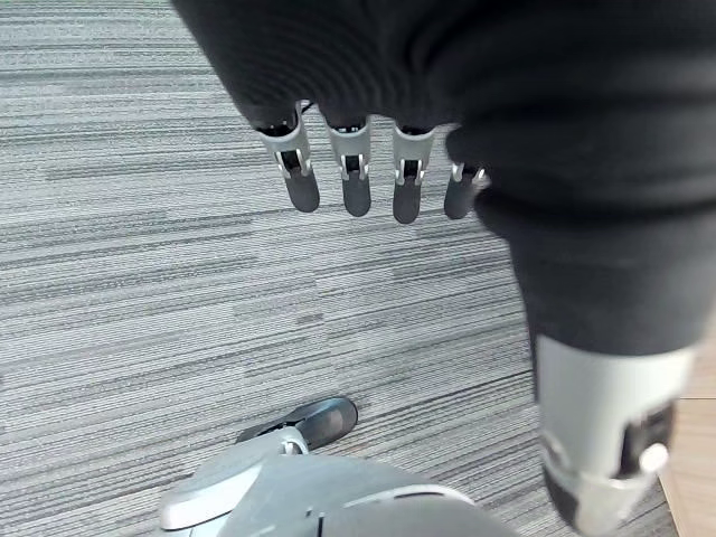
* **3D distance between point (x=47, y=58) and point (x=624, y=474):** 89.4cm
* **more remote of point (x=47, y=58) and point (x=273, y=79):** Point (x=47, y=58)
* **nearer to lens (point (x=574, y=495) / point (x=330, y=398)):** Point (x=574, y=495)
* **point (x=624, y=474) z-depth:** 6.2cm
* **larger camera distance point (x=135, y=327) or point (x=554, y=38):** Point (x=135, y=327)
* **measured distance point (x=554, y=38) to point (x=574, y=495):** 7.9cm
